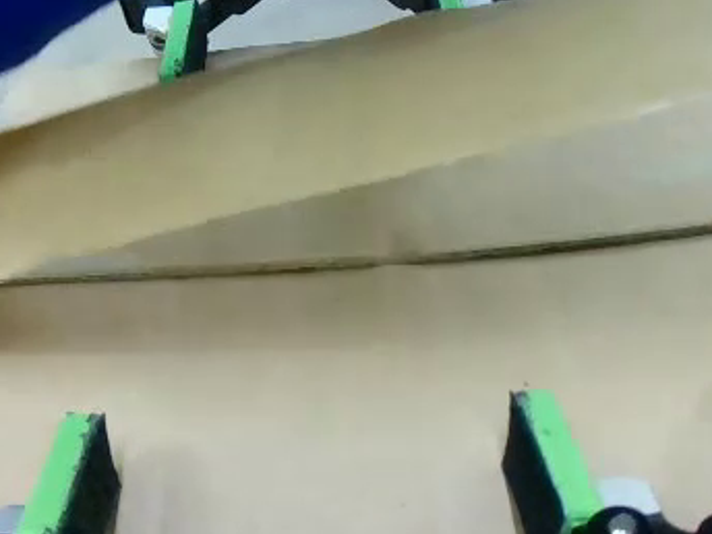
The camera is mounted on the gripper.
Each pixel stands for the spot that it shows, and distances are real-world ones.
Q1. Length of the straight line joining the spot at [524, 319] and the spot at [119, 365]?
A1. 9.8 centimetres

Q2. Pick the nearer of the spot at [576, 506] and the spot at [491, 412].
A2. the spot at [576, 506]

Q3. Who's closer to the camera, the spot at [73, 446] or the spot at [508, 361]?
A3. the spot at [73, 446]

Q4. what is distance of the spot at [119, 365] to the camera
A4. 17.3 centimetres

